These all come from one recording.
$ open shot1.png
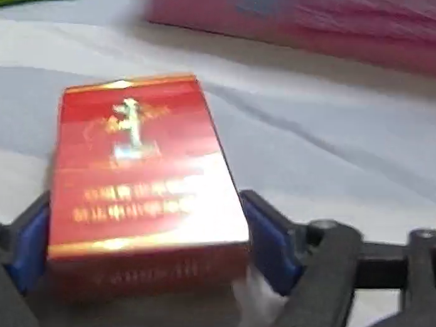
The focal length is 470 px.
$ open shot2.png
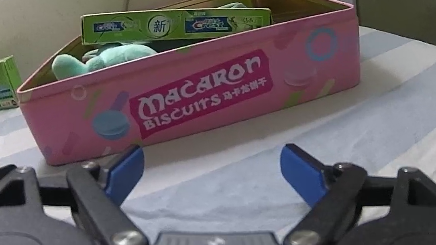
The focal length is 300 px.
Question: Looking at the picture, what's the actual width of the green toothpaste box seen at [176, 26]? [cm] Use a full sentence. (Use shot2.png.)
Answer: The estimated width of the green toothpaste box seen at [176, 26] is 3.0 centimetres.

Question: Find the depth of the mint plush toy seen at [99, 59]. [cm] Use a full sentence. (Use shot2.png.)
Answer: From the lens, the mint plush toy seen at [99, 59] is about 25.3 centimetres away.

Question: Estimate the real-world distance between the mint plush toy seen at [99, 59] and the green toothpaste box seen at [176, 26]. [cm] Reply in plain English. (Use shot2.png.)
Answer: Straight-line distance, the mint plush toy seen at [99, 59] to the green toothpaste box seen at [176, 26]: 8.3 centimetres.

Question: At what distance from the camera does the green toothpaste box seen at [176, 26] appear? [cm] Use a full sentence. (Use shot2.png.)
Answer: The green toothpaste box seen at [176, 26] is at a depth of 29.0 centimetres.

